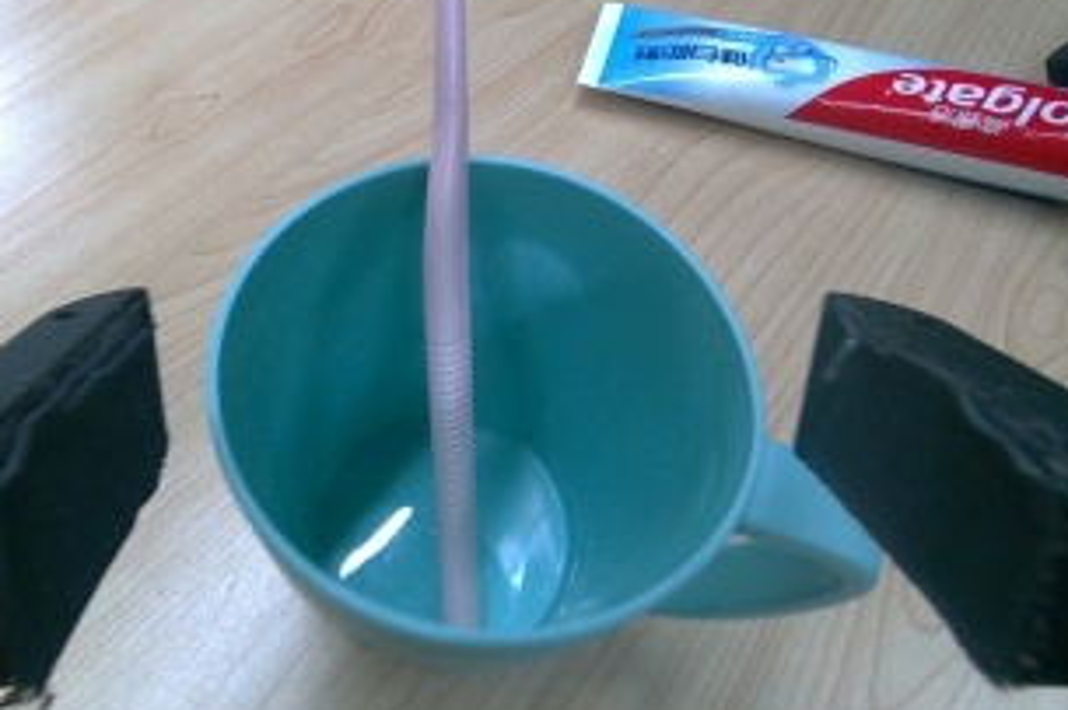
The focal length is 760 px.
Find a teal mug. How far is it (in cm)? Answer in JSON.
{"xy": [600, 393], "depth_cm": 17.4}
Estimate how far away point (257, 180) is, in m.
0.267
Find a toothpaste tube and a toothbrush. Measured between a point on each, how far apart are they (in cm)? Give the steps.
Toothpaste tube: at (1034, 138), depth ~ 26.1 cm
Toothbrush: at (446, 218), depth ~ 13.5 cm
Difference across the image ~ 21.1 cm
Depth difference = 26.1 - 13.5 = 12.6 cm
Total distance = sqrt(difference across the image**2 + depth difference**2) = sqrt(21.1**2 + 12.6**2) = 24.6 cm
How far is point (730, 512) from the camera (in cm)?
9.6
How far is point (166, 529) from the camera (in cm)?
20.4
